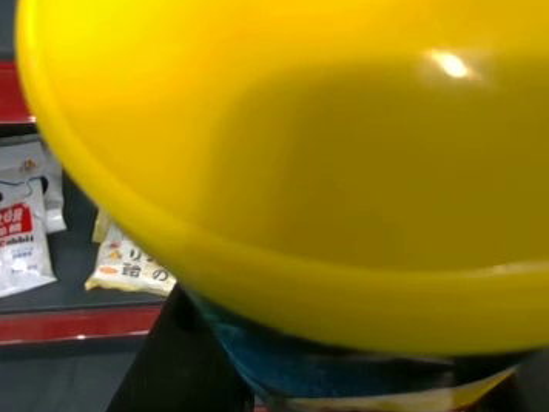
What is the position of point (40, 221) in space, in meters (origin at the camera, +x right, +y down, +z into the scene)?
(-0.314, 0.021, 0.699)

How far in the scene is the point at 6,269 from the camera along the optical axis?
67.7 cm

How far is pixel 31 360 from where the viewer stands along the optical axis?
1027mm

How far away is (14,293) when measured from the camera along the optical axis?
680 mm

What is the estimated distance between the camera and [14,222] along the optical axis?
0.69 m

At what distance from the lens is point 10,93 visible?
33.2cm

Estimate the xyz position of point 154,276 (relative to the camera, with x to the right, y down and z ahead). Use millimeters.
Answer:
(-157, 94, 677)

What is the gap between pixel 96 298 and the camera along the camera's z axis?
0.68m

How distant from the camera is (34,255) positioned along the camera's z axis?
683mm

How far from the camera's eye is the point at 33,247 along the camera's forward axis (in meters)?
0.69

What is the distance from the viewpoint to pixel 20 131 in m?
0.79
